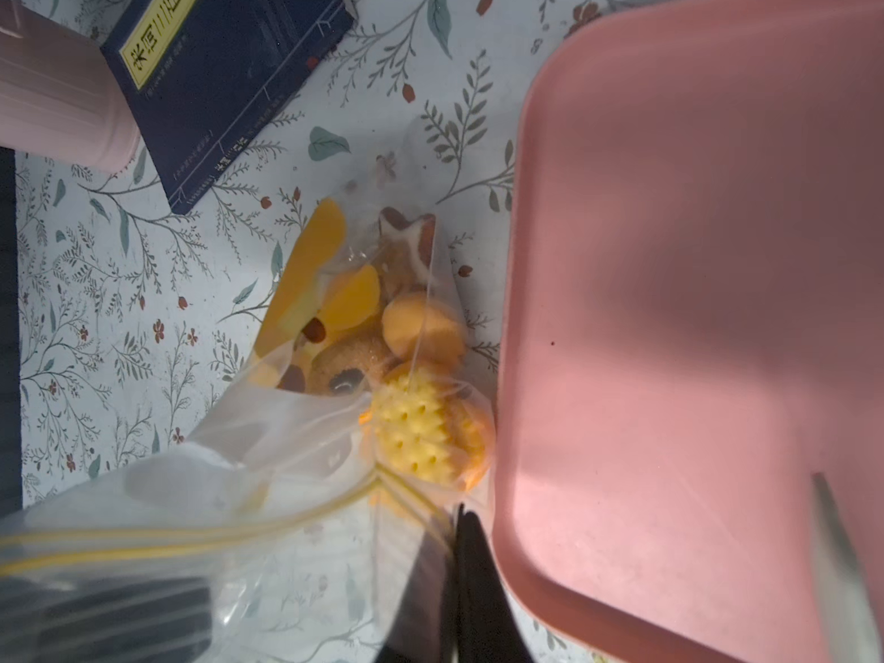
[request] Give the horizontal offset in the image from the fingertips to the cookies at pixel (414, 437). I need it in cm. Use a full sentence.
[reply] Measured left/right from the fingertips, the cookies at pixel (414, 437) sits 1.9 cm left.
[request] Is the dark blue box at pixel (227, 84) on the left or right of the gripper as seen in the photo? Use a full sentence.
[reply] The side of the gripper that the dark blue box at pixel (227, 84) is on is the left.
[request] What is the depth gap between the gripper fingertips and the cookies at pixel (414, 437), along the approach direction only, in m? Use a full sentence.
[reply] Along the gripper's pointing direction, the cookies at pixel (414, 437) lies ahead of the fingertips by 0.052 m.
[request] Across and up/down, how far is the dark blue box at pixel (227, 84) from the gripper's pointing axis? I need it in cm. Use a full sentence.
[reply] The alignment correction needed for the dark blue box at pixel (227, 84) in the gripper frame is 14.4 cm left and 10.3 cm up.
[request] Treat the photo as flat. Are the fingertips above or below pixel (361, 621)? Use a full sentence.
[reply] The fingertips appear above pixel (361, 621) in the photo.
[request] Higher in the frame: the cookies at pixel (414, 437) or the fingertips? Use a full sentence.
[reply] In the frame, the cookies at pixel (414, 437) appears higher than the fingertips.
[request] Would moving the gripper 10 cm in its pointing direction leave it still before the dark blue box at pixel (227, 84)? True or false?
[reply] true
